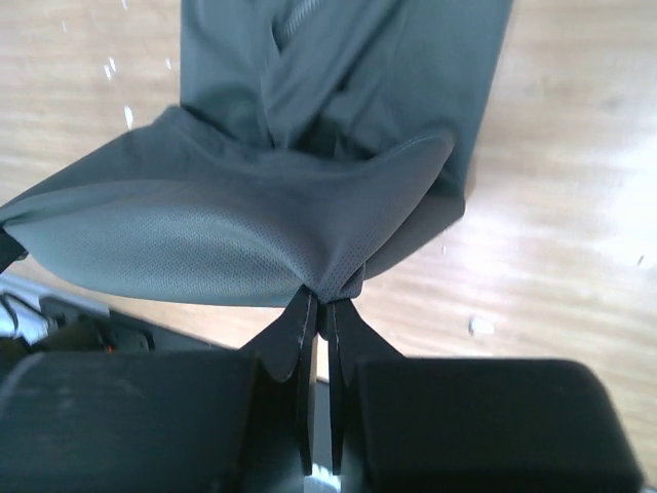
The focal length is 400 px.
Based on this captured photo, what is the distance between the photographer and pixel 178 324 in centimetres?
43.4

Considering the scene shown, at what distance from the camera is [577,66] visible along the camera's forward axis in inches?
8.34

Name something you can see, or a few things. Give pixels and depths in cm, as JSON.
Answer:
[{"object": "hem", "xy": [185, 236], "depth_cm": 17.4}]

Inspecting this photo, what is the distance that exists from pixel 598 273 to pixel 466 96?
134 mm

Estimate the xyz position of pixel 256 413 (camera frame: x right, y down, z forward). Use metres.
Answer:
(-0.008, 0.018, 0.044)

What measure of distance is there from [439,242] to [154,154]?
0.20 meters

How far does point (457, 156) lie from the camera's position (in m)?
0.25

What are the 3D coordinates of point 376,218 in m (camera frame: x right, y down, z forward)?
(0.018, -0.011, 0.160)

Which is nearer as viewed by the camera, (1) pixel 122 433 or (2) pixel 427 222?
(1) pixel 122 433

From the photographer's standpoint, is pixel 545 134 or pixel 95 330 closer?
pixel 545 134

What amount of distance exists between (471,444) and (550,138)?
24.2 cm

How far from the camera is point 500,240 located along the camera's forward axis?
260 millimetres

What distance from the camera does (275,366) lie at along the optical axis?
7.4cm

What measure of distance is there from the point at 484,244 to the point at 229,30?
23.0cm

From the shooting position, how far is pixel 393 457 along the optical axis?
0.04 meters

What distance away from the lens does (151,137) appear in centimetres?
28.6

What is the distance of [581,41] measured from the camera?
0.21 meters
